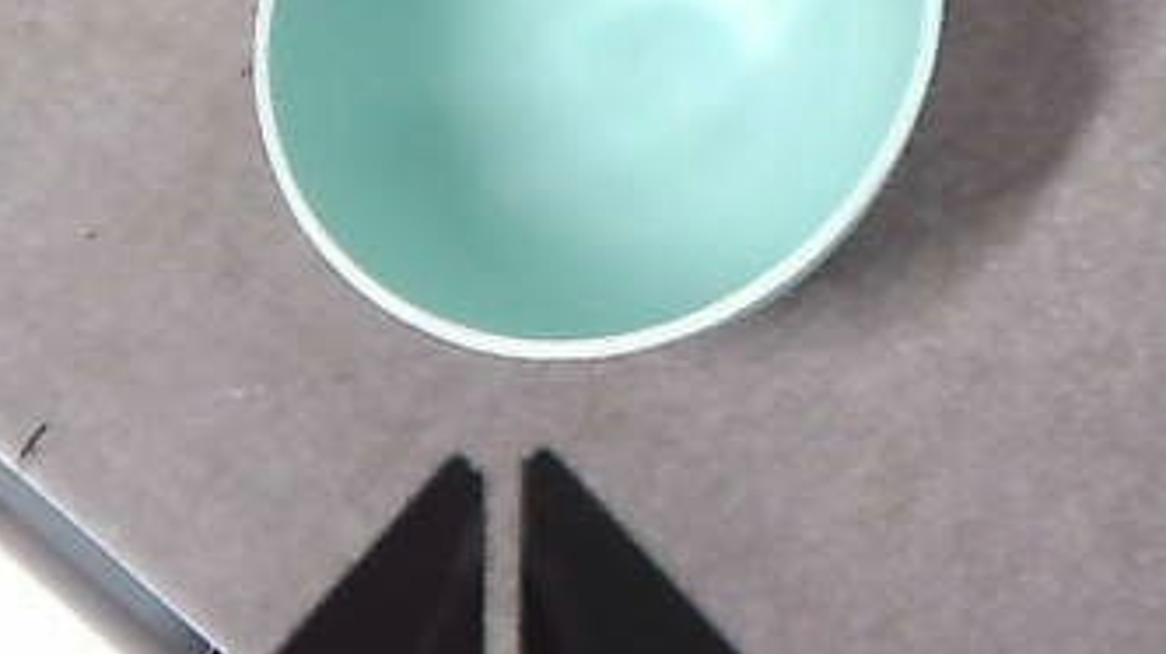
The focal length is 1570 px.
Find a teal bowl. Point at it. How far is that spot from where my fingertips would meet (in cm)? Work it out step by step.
Where the fingertips would meet: pixel (506, 507), depth ≈ 12.3 cm
Teal bowl: pixel (600, 8), depth ≈ 32.1 cm
Forward = object depth - fingertip depth = 32.1 - 12.3 = 19.8 cm
Right of the fingertips ≈ 2.1 cm
Down from the fingertips ≈ -5.4 cm
Total distance = sqrt(forward^2 + right^2 + down^2) = sqrt(19.8^2 + 2.1^2 + (-5.4)^2) = 20.6 cm
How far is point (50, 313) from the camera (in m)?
0.348
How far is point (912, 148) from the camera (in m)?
0.298
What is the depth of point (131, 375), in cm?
33.7
